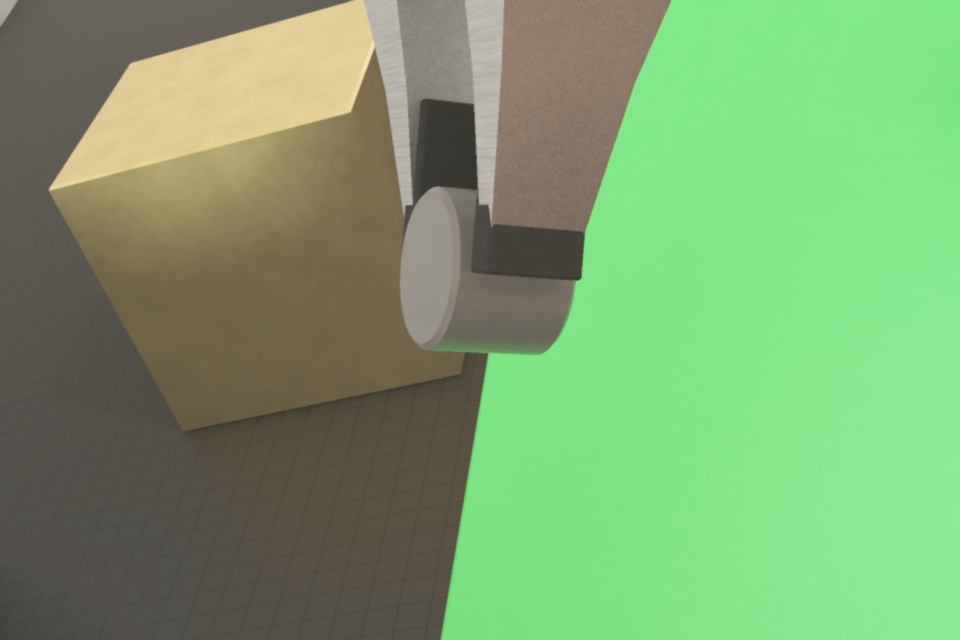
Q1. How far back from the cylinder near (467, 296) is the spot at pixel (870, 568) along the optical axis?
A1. around 26.8 cm

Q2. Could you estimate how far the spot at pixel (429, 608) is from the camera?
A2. around 197.5 cm

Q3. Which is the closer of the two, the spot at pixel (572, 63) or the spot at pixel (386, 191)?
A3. the spot at pixel (572, 63)

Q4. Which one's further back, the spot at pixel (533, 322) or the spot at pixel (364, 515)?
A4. the spot at pixel (364, 515)

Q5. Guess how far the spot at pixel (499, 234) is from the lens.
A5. around 26.3 cm

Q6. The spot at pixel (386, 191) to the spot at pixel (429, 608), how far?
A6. around 60.9 cm

